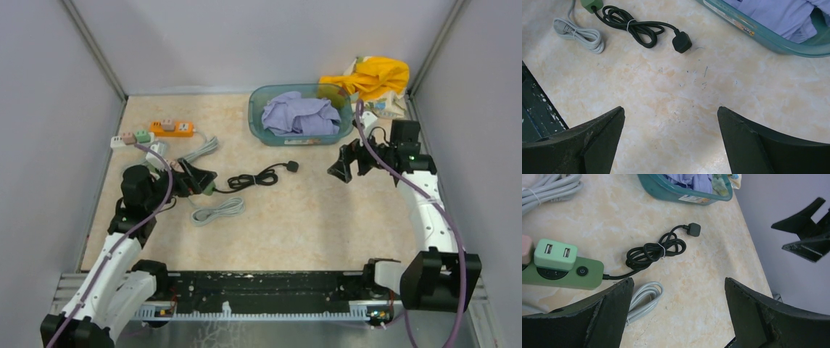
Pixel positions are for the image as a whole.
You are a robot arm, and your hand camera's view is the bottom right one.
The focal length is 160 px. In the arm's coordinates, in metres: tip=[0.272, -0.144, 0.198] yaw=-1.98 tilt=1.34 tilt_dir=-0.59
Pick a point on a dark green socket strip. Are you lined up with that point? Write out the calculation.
Dark green socket strip: at (565, 273)
Where the gripper would land if it went straight down: (616, 303)
Error right in the picture ≈ -0.088 m
Error up in the picture ≈ 0.030 m
Picture right, in the arm's axes = (cos(yaw), sin(yaw)) = (cos(-1.98), sin(-1.98)) = (-0.398, -0.917)
Picture up, in the arm's axes = (-sin(yaw), cos(yaw)) = (0.917, -0.398)
Move = error right × picture right + error up × picture up = -0.088 × (-0.398, -0.917) + 0.030 × (0.917, -0.398) = (0.063, 0.069) m
Target = tip + move = (0.272, -0.144) + (0.063, 0.069) = (0.335, -0.075) m
Distance to move = √(0.063² + 0.069²) = 0.093 m
Lined up (within 0.02 m)? 0.093 ≥ 0.02, so no
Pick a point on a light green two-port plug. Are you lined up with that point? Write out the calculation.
Light green two-port plug: at (555, 255)
Where the gripper would land if it went straight down: (616, 303)
Error right in the picture ≈ -0.103 m
Error up in the picture ≈ 0.038 m
Picture right, in the arm's axes = (cos(yaw), sin(yaw)) = (cos(-1.98), sin(-1.98)) = (-0.398, -0.917)
Picture up, in the arm's axes = (-sin(yaw), cos(yaw)) = (0.917, -0.398)
Move = error right × picture right + error up × picture up = -0.103 × (-0.398, -0.917) + 0.038 × (0.917, -0.398) = (0.076, 0.079) m
Target = tip + move = (0.272, -0.144) + (0.076, 0.079) = (0.348, -0.065) m
Distance to move = √(0.076² + 0.079²) = 0.110 m
Lined up (within 0.02 m)? 0.110 ≥ 0.02, so no
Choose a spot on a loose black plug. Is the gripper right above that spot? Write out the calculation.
Loose black plug: at (693, 229)
Where the gripper would land if it went straight down: (616, 303)
Error right in the picture ≈ 0.167 m
Error up in the picture ≈ 0.212 m
Picture right, in the arm's axes = (cos(yaw), sin(yaw)) = (cos(-1.98), sin(-1.98)) = (-0.398, -0.917)
Picture up, in the arm's axes = (-sin(yaw), cos(yaw)) = (0.917, -0.398)
Move = error right × picture right + error up × picture up = 0.167 × (-0.398, -0.917) + 0.212 × (0.917, -0.398) = (0.128, -0.238) m
Target = tip + move = (0.272, -0.144) + (0.128, -0.238) = (0.400, -0.382) m
Distance to move = √(0.128² + (-0.238)²) = 0.270 m
Lined up (within 0.02 m)? 0.270 ≥ 0.02, so no
